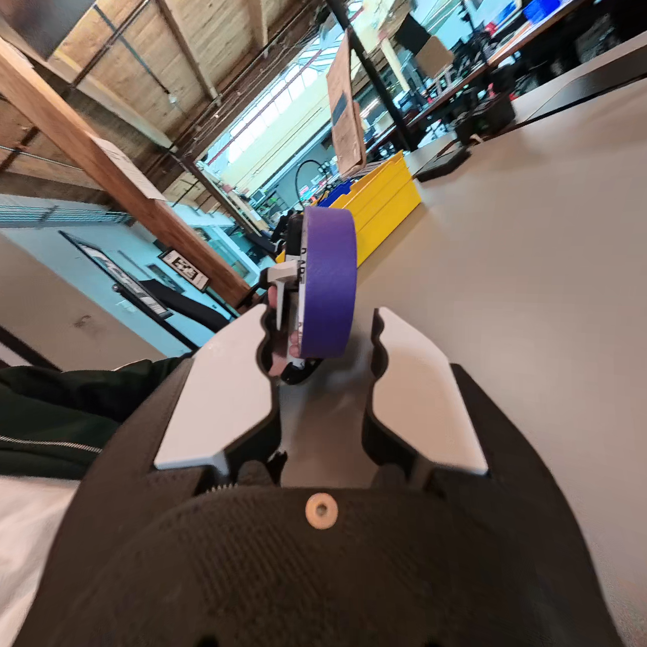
Tell me the distance from the camera to the surface at (136, 311).
1. 413 cm
2. 290 cm
1
Tell me the distance from the camera to the surface at (347, 396).
1. 61 cm
2. 17 cm
3. 40 cm
4. 26 cm
4
Tell me the distance from the camera to the surface at (96, 29).
1. 276 cm
2. 395 cm
1
Tell me the distance from the camera to the surface at (377, 609).
1. 2 cm
2. 4 cm
2
Tell me the distance from the camera to the surface at (283, 28).
1. 452 cm
2. 870 cm
1
Tell me the distance from the camera to the surface at (55, 394).
1. 68 cm
2. 35 cm
2
Give me the depth of the surface at (10, 337).
1. 30 cm
2. 62 cm
2
